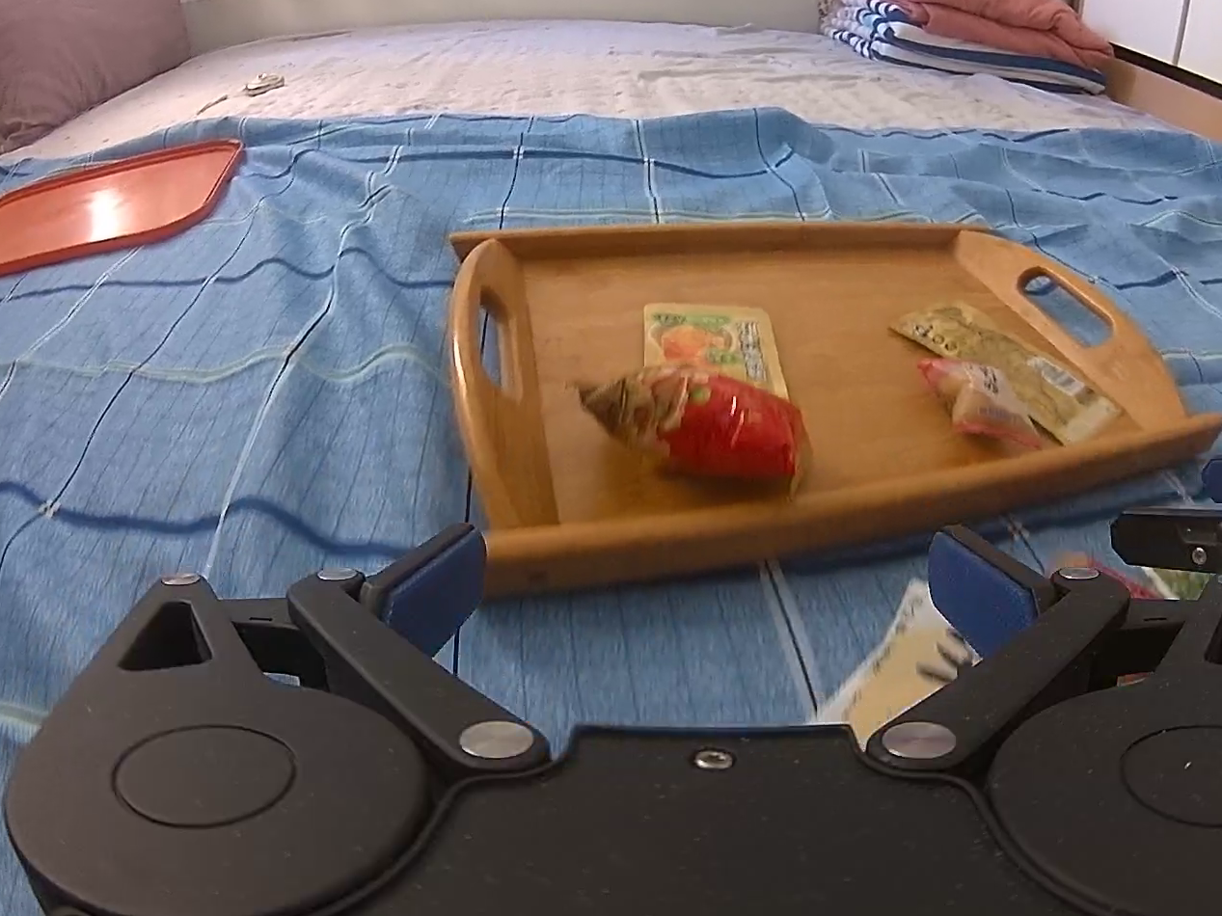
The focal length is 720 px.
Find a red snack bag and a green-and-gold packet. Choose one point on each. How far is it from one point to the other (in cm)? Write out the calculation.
Red snack bag: pixel (727, 430), depth ≈ 24.3 cm
Green-and-gold packet: pixel (718, 343), depth ≈ 35.0 cm
Gap across the image ≈ 3.1 cm
Depth gap = 35.0 - 24.3 = 10.7 cm
Straight-line distance = √(gap across the image² + depth gap²) = √(3.1² + 10.7²) = 11.1 cm
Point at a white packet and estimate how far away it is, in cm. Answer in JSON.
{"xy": [901, 661], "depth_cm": 19.0}
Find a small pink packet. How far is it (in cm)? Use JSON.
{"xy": [978, 401], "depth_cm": 29.5}
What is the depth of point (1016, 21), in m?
1.250
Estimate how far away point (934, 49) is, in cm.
124.8
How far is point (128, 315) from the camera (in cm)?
33.2
